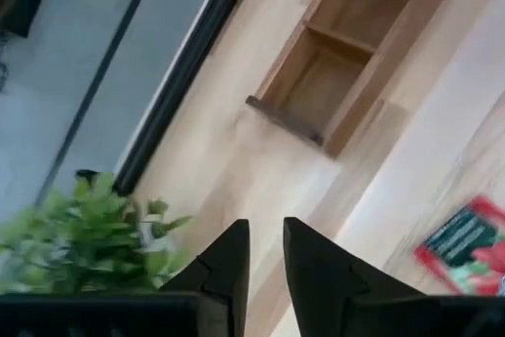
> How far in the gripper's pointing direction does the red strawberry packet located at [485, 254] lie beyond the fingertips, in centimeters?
Approximately 9 centimeters.
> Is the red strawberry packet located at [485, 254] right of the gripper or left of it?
Right.
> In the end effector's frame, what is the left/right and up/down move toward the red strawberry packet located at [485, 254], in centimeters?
Right: 16 centimeters, down: 7 centimeters.
